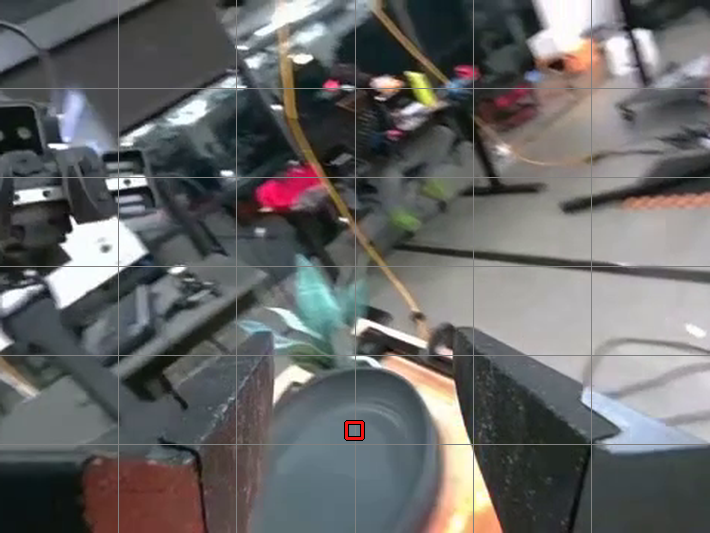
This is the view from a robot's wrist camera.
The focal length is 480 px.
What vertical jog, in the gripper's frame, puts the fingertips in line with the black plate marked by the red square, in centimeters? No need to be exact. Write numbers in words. Down: twenty-two centimetres
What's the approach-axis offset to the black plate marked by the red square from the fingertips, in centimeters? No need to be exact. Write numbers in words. Twenty-three centimetres
